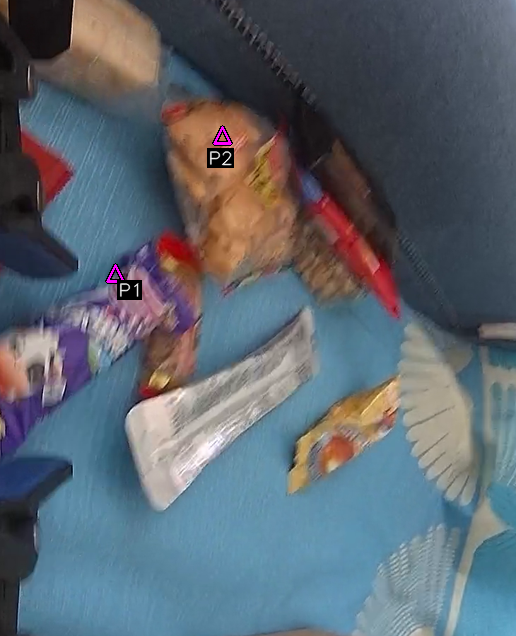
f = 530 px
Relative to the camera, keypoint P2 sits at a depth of 208 mm.
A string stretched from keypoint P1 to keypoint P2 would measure 71 mm.
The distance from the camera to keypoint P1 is 199 mm.
